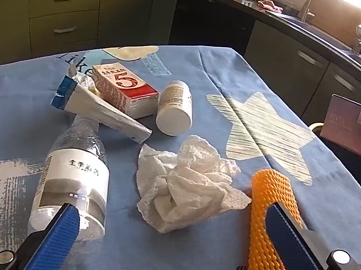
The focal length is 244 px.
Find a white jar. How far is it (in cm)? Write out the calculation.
Pixel: (175, 112)
Endpoints: (157, 108), (191, 108)
Span in pixels = 191 - 157 = 34 px
Physical span ≈ 4.5 cm
Distance from the camera = focal length · physical span / span in pixels = 244 · 4.5 / 34 = 32.3 cm
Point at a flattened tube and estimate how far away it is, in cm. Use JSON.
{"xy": [100, 111], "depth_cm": 27.3}
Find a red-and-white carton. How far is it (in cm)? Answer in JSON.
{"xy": [124, 91], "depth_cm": 31.8}
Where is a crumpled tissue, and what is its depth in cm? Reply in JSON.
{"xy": [188, 181], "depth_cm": 24.2}
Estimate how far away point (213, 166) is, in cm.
26.5
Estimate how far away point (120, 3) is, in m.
1.429
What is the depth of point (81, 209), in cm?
17.5
